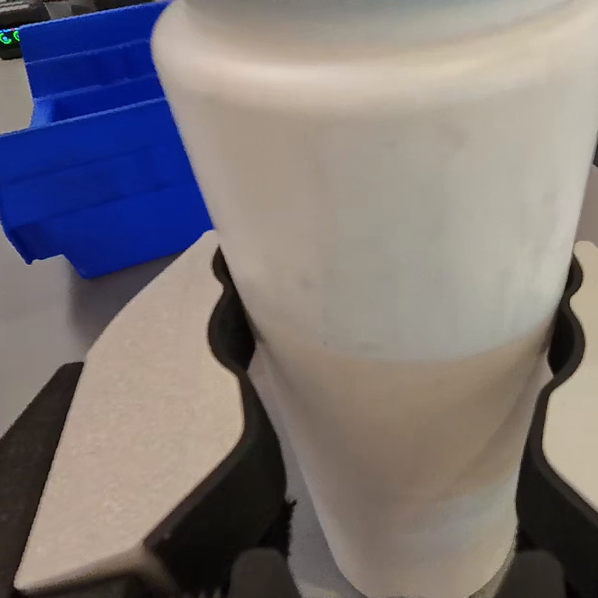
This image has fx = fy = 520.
> Is the spot at pixel (533, 478) more than 1 inch from where the picture was taken? Return a boolean.
true
> For this image, determine the depth of the spot at pixel (518, 270). (Unit: inches)
3
> Depth order question: does the spot at pixel (193, 275) come after the upright white bottle seen at (389, 219) going away from the camera? Return a boolean.
true
